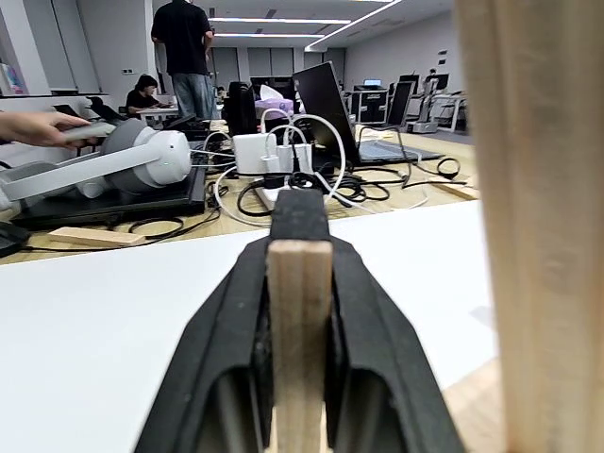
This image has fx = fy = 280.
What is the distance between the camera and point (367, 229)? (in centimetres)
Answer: 35.8 centimetres
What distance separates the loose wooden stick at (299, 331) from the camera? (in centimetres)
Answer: 6.6 centimetres
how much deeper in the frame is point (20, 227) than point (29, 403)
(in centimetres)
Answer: 19.4 centimetres
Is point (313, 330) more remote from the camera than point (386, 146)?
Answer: No
